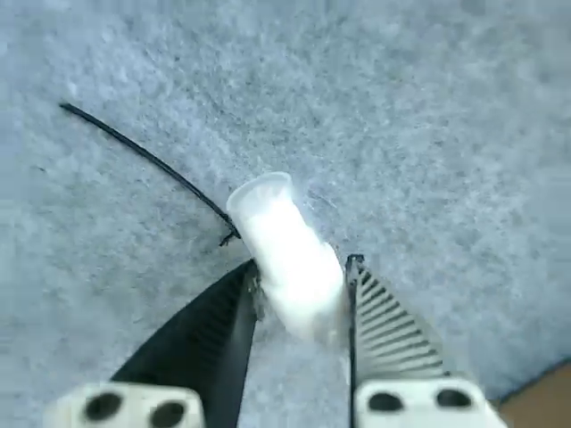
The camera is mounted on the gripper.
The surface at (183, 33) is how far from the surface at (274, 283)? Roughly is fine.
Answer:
8 cm
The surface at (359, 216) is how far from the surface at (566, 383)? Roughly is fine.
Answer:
12 cm
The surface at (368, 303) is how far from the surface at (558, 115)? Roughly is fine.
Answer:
9 cm
